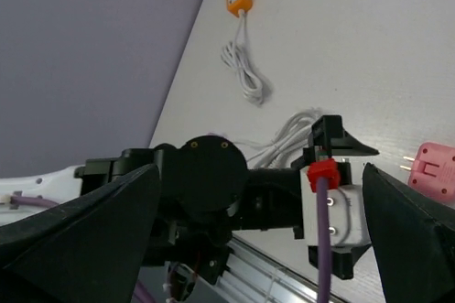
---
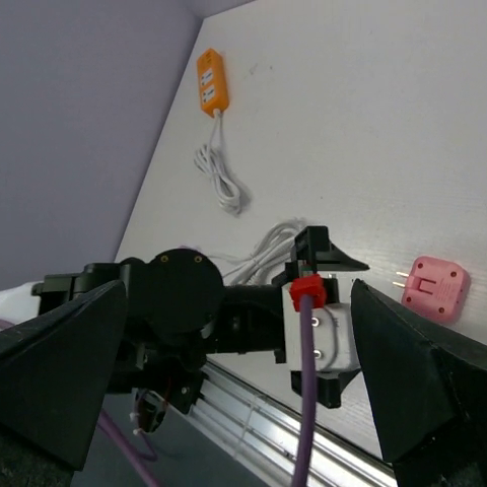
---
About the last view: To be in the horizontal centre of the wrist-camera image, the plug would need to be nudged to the left.
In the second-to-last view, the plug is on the right.
